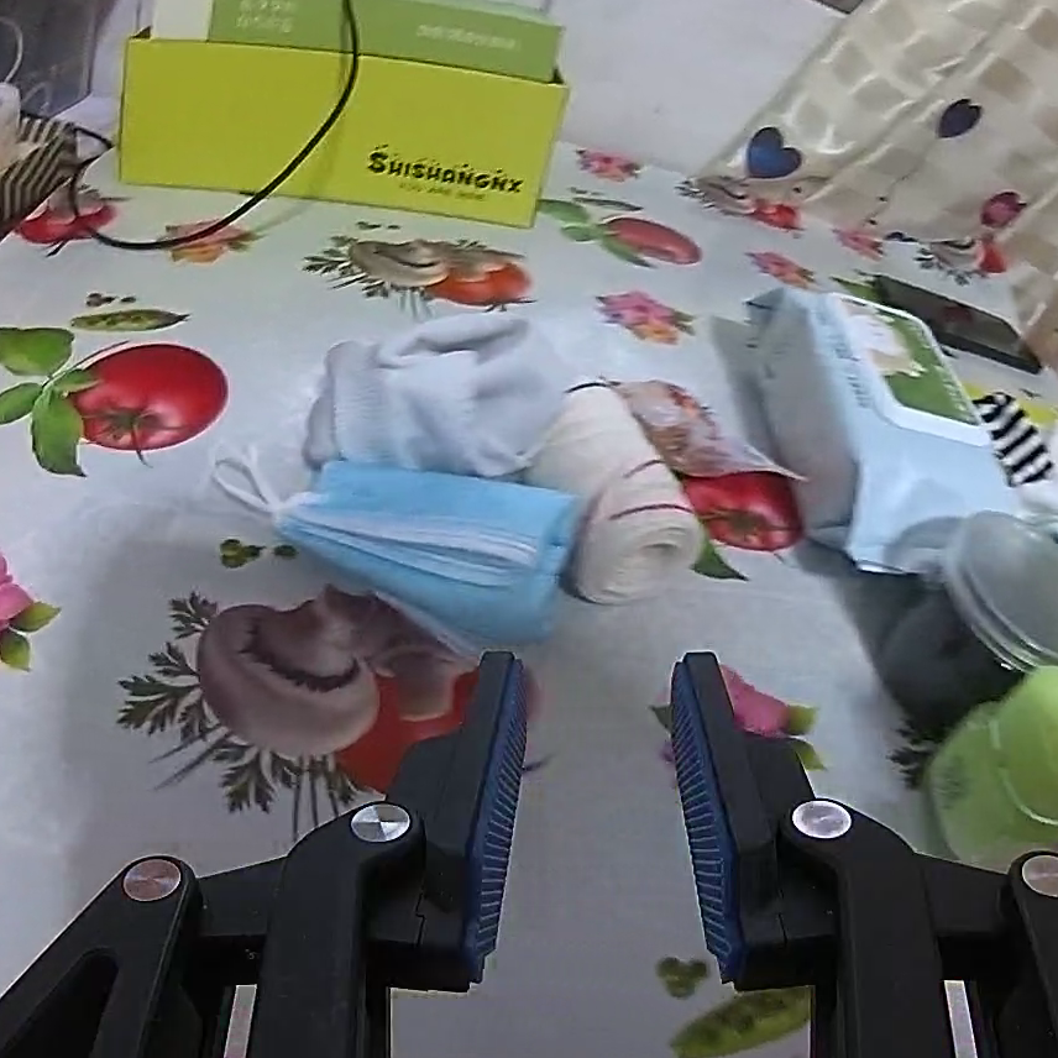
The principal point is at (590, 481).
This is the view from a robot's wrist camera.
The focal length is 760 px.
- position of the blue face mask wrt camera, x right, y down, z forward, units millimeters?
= (-33, 19, 206)
